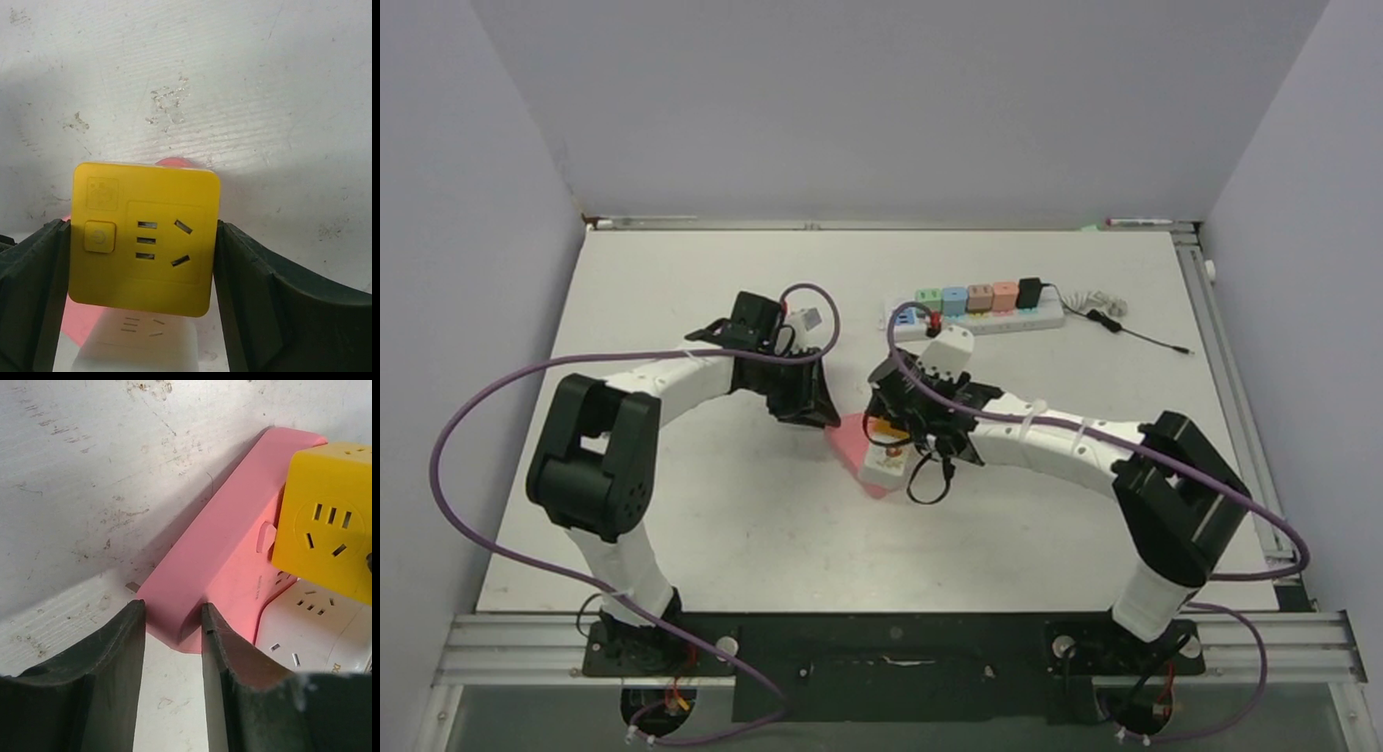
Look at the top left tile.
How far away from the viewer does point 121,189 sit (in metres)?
0.131

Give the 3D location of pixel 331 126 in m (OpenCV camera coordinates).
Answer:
(0.083, -0.035, 0.203)

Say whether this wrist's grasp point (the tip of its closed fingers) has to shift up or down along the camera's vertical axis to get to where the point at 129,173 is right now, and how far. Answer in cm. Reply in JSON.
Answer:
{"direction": "up", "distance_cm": 2.3}

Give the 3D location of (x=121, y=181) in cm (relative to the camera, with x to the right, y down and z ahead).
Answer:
(-2.6, -0.2, 13.1)

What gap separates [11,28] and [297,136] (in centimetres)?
22.3

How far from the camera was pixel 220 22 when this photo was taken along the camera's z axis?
21.2 centimetres

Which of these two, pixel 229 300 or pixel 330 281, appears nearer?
pixel 330 281

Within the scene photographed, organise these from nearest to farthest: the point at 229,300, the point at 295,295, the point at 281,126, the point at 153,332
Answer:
the point at 295,295 → the point at 229,300 → the point at 153,332 → the point at 281,126

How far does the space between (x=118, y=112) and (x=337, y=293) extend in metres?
0.190

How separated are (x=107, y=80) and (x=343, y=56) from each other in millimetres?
147

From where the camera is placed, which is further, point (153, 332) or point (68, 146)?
point (68, 146)

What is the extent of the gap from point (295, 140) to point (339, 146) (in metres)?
0.024

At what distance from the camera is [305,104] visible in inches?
8.07

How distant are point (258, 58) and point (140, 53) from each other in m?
0.077

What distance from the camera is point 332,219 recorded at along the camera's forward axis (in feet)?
0.674

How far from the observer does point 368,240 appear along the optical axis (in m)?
0.202

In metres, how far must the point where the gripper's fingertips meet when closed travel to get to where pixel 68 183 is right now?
0.117

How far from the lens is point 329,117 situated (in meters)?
0.203

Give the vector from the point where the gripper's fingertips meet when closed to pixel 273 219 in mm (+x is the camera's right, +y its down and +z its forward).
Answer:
(72, 2, 64)

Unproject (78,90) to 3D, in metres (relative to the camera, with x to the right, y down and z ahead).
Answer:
(-0.078, -0.069, 0.235)

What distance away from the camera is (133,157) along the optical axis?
23.0 cm

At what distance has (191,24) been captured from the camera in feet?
0.708

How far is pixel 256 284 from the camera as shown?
3.59 inches

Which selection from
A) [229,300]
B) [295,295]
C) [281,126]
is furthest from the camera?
[281,126]

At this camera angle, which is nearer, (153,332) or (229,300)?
(229,300)

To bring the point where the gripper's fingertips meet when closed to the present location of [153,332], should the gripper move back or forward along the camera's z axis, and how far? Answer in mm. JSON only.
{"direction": "forward", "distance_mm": 27}

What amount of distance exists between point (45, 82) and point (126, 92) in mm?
66
